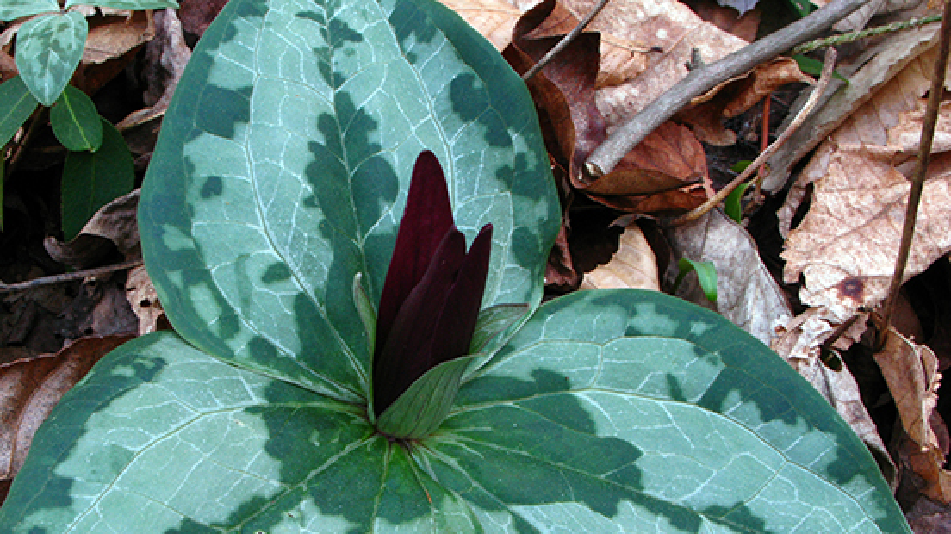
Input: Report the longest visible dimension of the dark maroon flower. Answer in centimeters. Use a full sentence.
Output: The span of the dark maroon flower along its longest direction is 4.6 cm.
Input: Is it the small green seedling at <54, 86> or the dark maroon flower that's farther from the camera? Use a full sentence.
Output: Between the small green seedling at <54, 86> and the dark maroon flower, the more distant from the lens is the small green seedling.
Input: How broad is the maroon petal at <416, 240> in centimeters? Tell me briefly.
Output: The maroon petal at <416, 240> measures 1.2 cm across.
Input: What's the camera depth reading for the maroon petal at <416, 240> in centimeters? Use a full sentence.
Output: Along the camera's viewing axis, the maroon petal at <416, 240> is 18.1 cm out.
